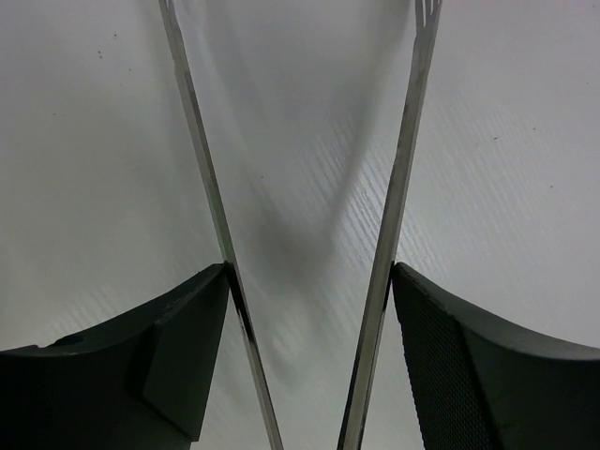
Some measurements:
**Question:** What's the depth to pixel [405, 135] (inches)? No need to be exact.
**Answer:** 8 in

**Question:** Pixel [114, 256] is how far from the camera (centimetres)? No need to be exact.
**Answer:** 18 cm

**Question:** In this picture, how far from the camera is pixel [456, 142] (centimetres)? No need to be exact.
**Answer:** 20 cm

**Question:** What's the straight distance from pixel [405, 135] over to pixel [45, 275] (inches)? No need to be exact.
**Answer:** 8 in

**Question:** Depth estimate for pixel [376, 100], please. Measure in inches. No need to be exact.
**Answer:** 7 in

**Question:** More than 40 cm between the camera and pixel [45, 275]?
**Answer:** no

